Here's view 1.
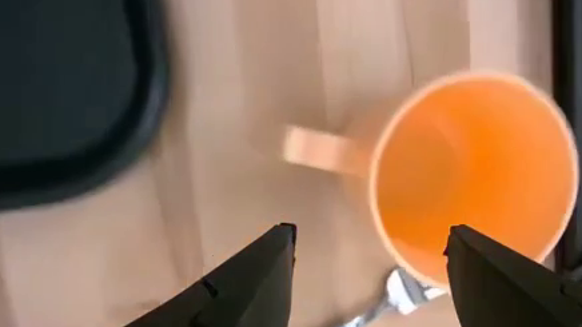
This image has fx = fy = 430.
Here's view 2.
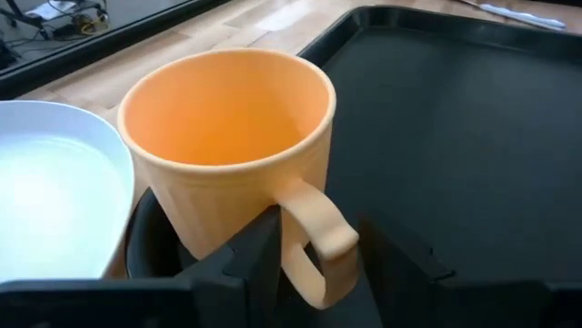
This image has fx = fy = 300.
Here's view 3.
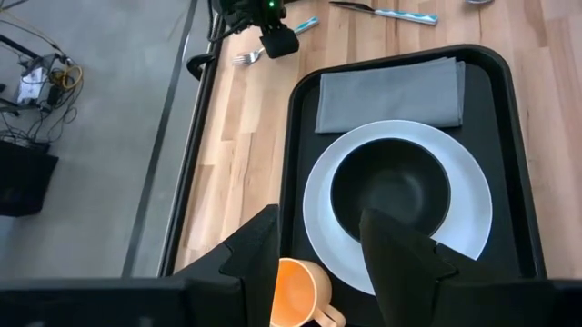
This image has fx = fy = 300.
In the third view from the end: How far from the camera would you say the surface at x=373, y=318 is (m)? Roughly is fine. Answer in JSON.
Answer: {"estimate_m": 0.26}
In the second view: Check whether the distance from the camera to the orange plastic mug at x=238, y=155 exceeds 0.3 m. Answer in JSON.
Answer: {"estimate": false}
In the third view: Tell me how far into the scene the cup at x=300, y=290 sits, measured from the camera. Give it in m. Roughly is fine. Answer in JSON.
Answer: {"estimate_m": 0.43}
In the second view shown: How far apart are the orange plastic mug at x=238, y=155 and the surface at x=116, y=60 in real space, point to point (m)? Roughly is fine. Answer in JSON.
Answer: {"estimate_m": 0.28}
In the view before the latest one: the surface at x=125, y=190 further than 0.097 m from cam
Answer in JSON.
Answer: {"estimate": true}
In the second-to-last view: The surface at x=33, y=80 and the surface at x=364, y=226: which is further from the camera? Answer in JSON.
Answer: {"estimate": "surface at x=33, y=80"}
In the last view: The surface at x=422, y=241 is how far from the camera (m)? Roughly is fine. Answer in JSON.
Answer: {"estimate_m": 0.08}
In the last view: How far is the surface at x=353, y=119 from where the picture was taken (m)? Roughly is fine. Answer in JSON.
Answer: {"estimate_m": 0.53}
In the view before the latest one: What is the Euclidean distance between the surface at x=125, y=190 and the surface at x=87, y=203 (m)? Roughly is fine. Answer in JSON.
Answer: {"estimate_m": 0.03}
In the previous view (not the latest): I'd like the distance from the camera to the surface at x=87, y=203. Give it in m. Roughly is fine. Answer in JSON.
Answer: {"estimate_m": 0.22}
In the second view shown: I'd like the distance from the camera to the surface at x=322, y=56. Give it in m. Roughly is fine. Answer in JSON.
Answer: {"estimate_m": 0.35}
